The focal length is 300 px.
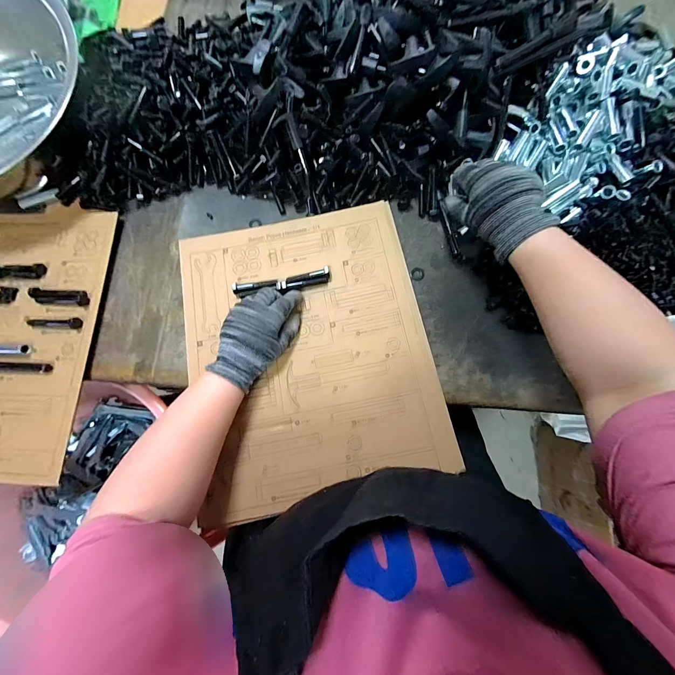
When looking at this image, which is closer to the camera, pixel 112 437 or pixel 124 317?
pixel 124 317

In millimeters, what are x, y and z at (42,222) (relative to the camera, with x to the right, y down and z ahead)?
(-469, -183, 480)

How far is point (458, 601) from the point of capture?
18.5cm

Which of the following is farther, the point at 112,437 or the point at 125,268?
the point at 112,437

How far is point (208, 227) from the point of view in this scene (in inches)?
17.99

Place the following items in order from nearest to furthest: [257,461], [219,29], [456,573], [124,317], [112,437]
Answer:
[456,573] < [257,461] < [124,317] < [219,29] < [112,437]

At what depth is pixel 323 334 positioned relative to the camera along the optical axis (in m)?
0.401

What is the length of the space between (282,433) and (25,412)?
0.341 meters

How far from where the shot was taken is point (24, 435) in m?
0.387

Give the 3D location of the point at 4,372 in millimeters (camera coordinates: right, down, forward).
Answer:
(-453, 48, 410)

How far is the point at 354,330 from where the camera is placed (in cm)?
39.8

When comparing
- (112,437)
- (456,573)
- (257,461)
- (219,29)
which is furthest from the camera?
(112,437)

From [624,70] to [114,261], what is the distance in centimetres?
73.9

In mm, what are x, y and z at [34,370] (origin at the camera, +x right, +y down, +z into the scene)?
(-408, 44, 406)

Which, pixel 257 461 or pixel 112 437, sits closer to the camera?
pixel 257 461

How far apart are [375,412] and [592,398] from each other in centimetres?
21.1

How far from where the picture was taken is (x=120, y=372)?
41.3cm

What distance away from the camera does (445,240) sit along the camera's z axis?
0.444 metres

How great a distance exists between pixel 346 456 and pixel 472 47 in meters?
0.497

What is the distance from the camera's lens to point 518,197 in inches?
12.41

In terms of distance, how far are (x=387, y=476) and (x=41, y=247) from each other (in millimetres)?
588

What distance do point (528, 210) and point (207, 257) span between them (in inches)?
15.95

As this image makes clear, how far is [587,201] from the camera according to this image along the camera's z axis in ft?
1.237
